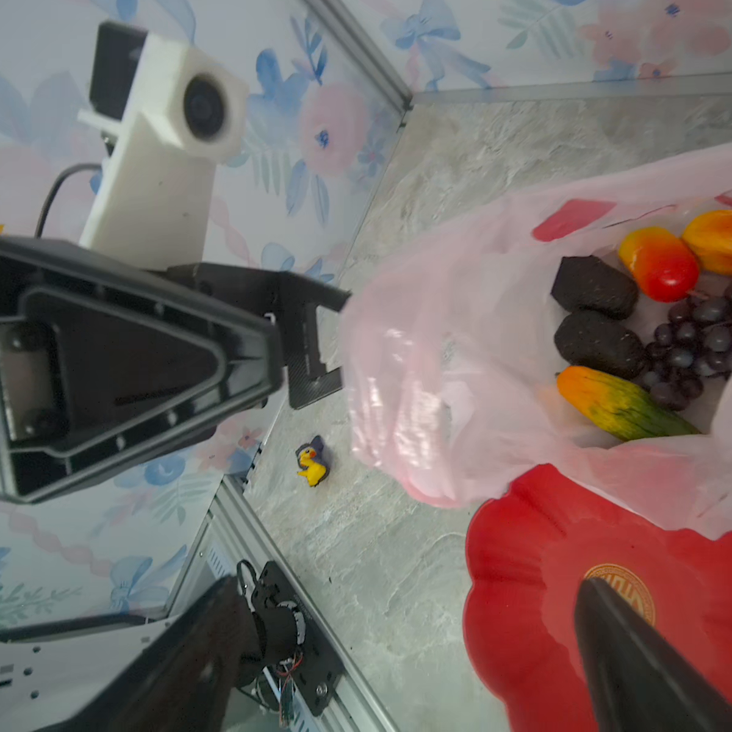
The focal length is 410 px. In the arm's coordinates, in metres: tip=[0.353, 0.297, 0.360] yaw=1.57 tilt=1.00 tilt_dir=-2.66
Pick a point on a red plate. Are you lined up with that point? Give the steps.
Red plate: at (723, 596)
Spot straight below the gripper: (640, 553)
Offset right in the picture ≈ 0.052 m
Offset up in the picture ≈ -0.027 m
Picture right, in the arm's axes = (cos(yaw), sin(yaw)) = (cos(1.57), sin(1.57)) = (0.001, 1.000)
Picture up, in the arm's axes = (-sin(yaw), cos(yaw)) = (-1.000, 0.001)
Move = offset right × picture right + offset up × picture up = 0.052 × (0.001, 1.000) + (-0.027) × (-1.000, 0.001) = (0.027, 0.052) m
New position = tip + move = (0.353, 0.297) + (0.027, 0.052) = (0.380, 0.349) m
Length of the move = √(0.027² + 0.052²) = 0.059 m
Lined up (within 0.02 m)? 0.059 ≥ 0.02, so no
